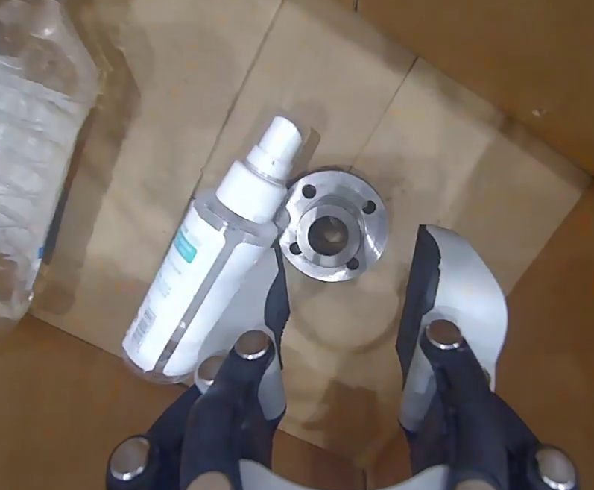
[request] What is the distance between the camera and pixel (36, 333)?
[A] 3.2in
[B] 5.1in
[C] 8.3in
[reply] C
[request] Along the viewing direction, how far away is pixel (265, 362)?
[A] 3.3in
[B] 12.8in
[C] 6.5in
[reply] A
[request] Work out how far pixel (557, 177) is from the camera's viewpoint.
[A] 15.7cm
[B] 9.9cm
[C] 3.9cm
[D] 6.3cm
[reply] A
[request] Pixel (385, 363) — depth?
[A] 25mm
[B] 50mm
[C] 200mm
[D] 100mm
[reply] C
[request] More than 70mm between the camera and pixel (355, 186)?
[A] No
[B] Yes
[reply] B
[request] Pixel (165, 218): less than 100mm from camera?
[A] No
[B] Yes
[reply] A
